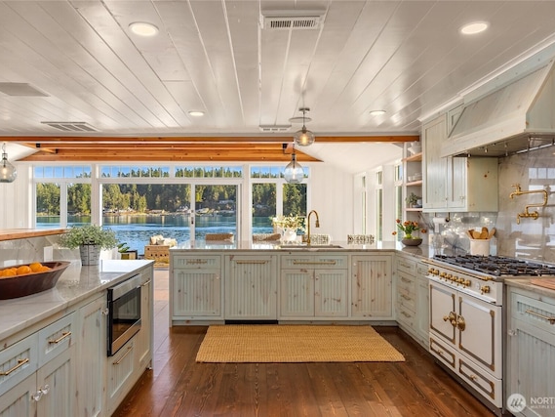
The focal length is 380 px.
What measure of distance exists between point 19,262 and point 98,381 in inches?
37.1

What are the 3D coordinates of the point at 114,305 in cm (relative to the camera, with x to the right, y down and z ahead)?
(-100, 59, 237)

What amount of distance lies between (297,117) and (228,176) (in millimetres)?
5115

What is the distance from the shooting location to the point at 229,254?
437 centimetres

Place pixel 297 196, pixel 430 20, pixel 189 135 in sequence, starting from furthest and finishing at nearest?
1. pixel 297 196
2. pixel 189 135
3. pixel 430 20

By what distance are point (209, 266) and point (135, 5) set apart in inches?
115

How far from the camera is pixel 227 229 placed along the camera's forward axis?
9.16m

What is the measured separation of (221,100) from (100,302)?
2.21 metres

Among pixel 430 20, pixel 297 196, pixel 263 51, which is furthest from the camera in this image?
pixel 297 196

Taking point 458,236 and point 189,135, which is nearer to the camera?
point 458,236

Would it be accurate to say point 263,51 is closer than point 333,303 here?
Yes

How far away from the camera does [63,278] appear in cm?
241

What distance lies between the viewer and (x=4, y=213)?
28.7 feet

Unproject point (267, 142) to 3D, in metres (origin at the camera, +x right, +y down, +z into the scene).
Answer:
(-0.14, -0.97, 5.64)

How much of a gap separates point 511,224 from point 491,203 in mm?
270

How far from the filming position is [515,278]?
236 cm

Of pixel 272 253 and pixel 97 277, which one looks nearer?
pixel 97 277

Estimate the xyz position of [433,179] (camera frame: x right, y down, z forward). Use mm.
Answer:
(1720, -322, 4202)

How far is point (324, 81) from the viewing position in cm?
315

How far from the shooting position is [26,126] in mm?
4957

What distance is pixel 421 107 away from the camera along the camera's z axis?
3.96 meters

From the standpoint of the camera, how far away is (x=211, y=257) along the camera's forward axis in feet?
14.4

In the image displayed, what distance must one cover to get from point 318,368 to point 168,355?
1.38 meters
